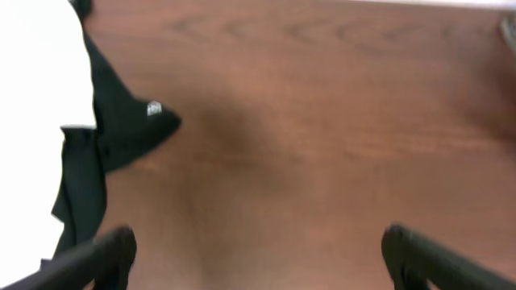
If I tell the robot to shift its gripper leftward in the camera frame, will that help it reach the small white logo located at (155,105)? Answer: Yes
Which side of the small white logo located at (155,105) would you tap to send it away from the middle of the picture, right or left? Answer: Right
